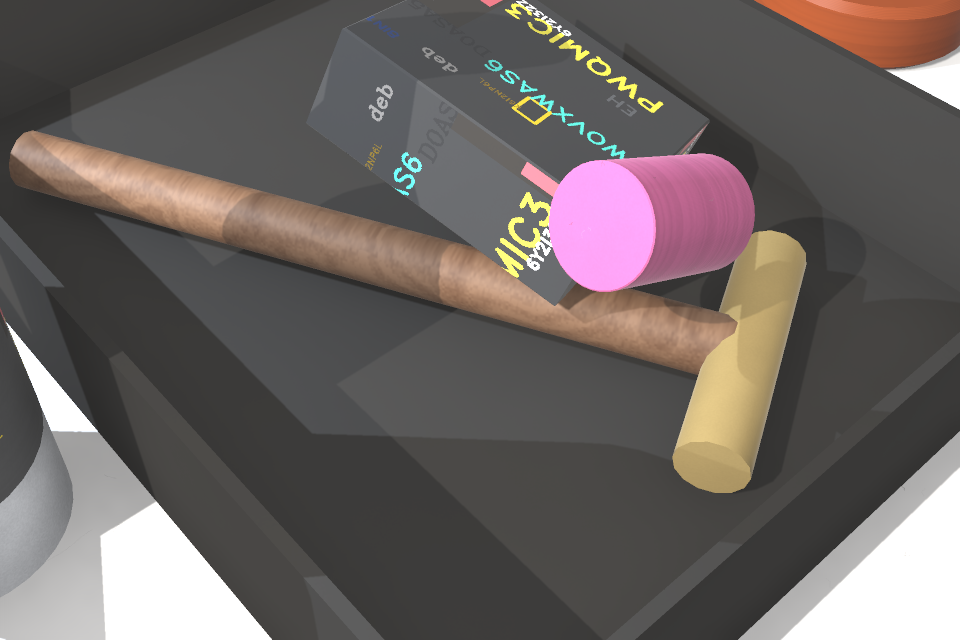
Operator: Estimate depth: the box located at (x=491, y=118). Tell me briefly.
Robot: 41.4 cm from the camera.
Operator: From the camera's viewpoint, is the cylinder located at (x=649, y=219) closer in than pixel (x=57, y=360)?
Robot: yep
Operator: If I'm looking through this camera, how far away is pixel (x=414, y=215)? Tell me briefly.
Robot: About 50.1 cm.
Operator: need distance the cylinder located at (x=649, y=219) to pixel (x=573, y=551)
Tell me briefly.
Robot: About 11.6 cm.
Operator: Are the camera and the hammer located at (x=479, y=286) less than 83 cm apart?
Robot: yep
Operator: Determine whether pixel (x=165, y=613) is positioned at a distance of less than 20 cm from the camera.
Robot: nope
